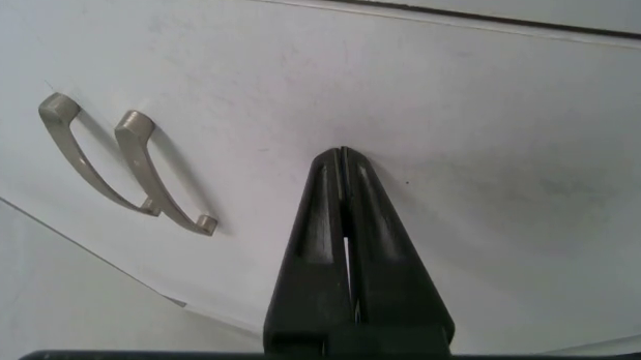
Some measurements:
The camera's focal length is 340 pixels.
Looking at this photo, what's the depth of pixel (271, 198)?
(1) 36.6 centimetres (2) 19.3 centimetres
(2)
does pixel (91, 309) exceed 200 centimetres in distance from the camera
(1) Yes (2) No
(2)
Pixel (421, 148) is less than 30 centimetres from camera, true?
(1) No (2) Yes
(2)
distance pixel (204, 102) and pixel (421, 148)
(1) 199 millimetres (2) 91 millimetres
(2)
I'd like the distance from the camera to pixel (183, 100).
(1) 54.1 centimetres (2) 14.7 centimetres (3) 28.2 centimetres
(2)
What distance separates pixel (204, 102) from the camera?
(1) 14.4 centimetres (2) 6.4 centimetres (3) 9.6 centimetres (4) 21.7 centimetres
(1)
